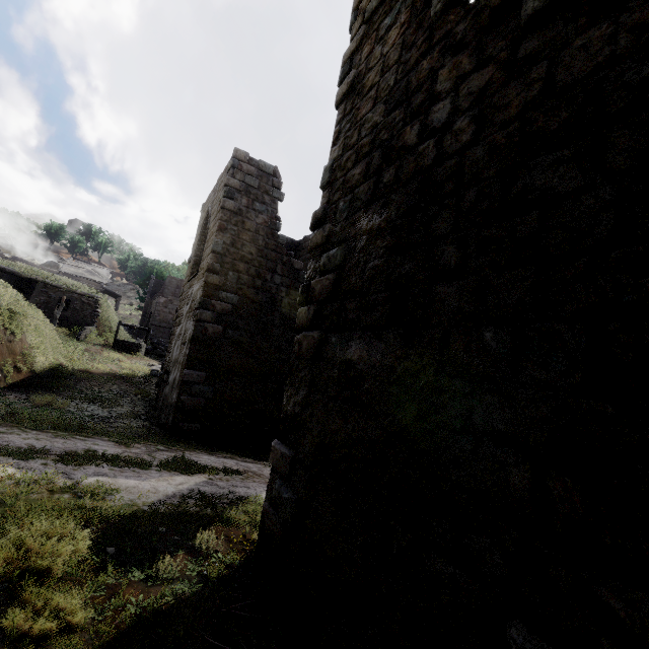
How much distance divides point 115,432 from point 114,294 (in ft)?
136

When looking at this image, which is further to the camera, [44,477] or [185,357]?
[185,357]

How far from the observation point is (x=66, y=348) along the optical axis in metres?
17.0

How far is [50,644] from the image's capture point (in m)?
2.66

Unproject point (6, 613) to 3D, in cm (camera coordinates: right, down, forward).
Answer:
(-262, 238, 267)

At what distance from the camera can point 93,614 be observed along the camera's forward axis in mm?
3027

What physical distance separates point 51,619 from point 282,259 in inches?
446

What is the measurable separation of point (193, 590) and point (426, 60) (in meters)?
6.73

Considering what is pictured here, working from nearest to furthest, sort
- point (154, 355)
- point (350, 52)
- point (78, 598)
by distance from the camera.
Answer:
point (78, 598), point (350, 52), point (154, 355)

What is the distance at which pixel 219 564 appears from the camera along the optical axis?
439 centimetres

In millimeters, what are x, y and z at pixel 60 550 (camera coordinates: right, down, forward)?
(-2883, 2462, 3541)

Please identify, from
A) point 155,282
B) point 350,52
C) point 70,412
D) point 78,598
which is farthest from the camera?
point 155,282

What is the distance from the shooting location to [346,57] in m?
5.97

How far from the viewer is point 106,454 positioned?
6973mm

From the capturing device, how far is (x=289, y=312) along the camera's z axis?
42.4 feet

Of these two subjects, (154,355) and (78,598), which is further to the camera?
(154,355)

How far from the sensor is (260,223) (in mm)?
12445

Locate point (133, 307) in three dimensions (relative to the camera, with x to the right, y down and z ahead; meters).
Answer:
(-45.39, -3.97, 77.06)

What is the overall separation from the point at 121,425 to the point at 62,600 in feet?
25.8

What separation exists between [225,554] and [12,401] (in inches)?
368

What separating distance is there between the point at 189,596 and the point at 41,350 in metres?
14.3

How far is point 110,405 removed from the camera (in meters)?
12.7

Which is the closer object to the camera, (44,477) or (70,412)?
(44,477)
